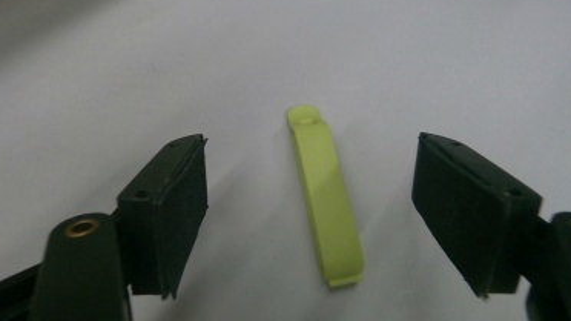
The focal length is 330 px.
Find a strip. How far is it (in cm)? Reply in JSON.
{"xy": [324, 195], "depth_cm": 10.8}
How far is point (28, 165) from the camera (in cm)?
11.8
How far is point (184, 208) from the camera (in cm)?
7.8
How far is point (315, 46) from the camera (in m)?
0.153
